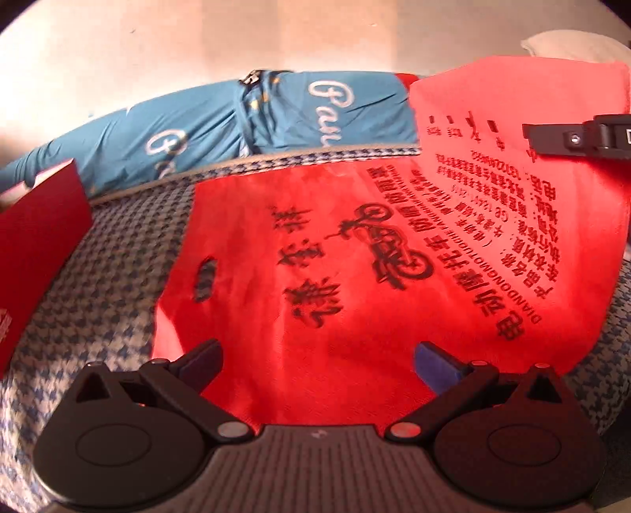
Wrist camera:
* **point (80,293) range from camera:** 25.6 centimetres
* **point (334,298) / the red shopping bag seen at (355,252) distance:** 6.2 centimetres
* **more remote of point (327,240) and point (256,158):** point (256,158)
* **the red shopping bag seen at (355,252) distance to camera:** 27.2 centimetres
